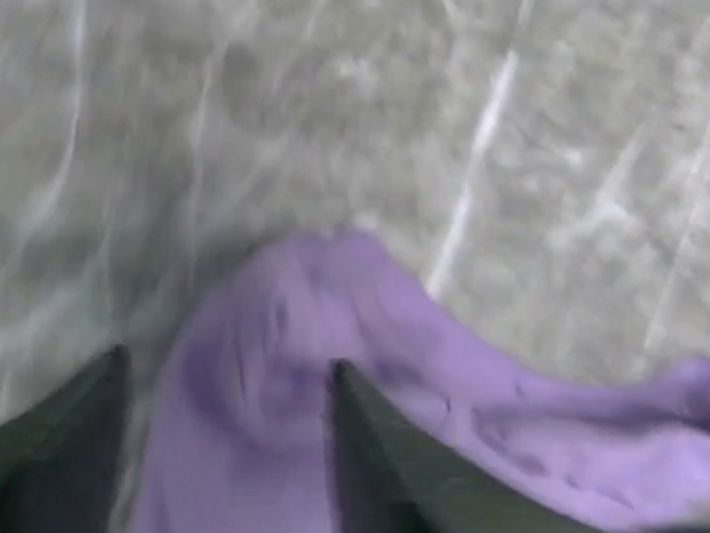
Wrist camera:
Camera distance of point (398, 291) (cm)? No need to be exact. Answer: 25 centimeters
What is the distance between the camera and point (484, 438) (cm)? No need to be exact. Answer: 26 centimeters
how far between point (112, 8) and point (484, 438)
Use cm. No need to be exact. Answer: 18 centimeters
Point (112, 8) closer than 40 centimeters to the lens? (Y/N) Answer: Y
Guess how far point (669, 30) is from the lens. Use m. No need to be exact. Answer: 0.27 meters
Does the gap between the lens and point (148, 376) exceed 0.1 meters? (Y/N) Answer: Y
